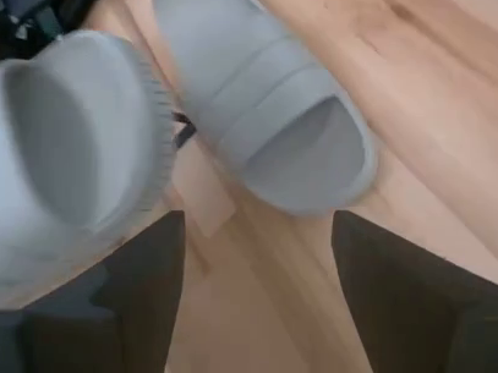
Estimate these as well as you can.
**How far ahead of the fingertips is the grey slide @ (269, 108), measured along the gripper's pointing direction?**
About 0.156 m.

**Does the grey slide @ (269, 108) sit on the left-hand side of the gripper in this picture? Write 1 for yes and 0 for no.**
0

